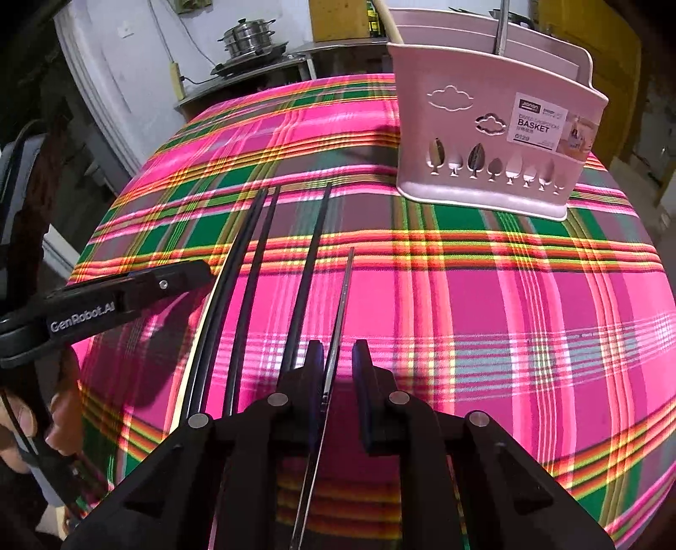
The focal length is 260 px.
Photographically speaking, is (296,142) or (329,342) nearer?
(329,342)

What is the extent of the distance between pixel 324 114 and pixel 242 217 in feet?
0.639

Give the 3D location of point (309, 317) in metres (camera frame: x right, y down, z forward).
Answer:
(-0.015, 0.018, 0.142)

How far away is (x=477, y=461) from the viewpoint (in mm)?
51

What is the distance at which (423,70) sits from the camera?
9.8cm

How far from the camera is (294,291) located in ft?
0.502

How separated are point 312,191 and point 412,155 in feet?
0.278

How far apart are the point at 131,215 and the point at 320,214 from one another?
0.286m

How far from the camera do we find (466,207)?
6.46 inches

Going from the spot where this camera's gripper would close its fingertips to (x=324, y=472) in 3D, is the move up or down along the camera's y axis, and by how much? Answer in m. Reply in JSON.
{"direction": "down", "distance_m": 0.050}

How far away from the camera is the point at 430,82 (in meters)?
0.103

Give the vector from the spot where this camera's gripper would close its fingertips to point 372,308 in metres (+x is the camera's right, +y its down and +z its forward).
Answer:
(0.018, -0.024, 0.009)

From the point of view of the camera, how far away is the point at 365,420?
0.075 meters

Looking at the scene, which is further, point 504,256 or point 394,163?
point 394,163

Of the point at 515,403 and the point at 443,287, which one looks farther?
the point at 443,287

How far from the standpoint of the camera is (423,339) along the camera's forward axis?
124 millimetres

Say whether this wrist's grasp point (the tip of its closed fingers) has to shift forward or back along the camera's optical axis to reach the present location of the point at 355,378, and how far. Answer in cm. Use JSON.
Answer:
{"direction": "back", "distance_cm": 3.0}

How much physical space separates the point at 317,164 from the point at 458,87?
14.7 centimetres

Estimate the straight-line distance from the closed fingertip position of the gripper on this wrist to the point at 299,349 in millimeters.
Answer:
21

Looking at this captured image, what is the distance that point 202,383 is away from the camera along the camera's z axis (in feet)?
0.431

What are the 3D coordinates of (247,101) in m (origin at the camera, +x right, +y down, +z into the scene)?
(-0.191, -0.391, 0.432)

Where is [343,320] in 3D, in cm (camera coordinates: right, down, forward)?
(0.3, 1.9, 13.7)

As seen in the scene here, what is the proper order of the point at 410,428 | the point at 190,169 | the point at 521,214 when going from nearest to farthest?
the point at 410,428 → the point at 521,214 → the point at 190,169

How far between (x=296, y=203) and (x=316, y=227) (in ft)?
0.116

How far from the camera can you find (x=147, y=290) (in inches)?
4.16

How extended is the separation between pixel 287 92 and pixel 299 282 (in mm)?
462

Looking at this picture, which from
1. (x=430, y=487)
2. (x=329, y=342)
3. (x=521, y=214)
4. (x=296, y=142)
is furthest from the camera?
(x=296, y=142)
